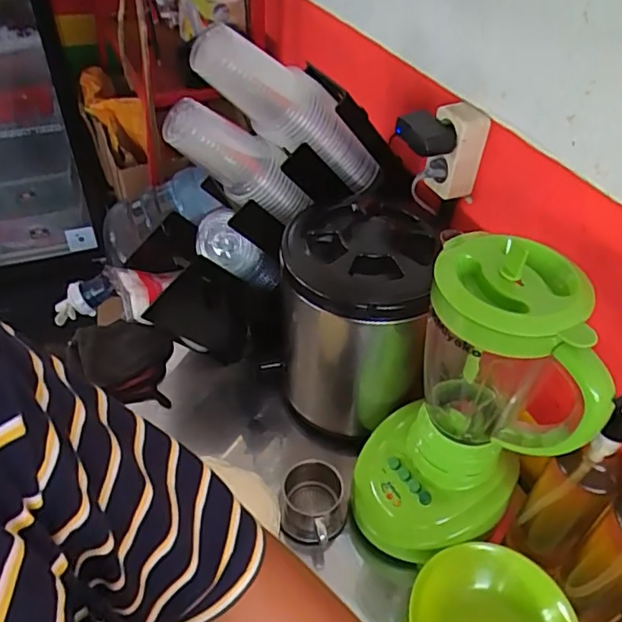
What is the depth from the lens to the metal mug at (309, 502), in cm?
70.4
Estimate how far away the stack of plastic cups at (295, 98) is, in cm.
71.3
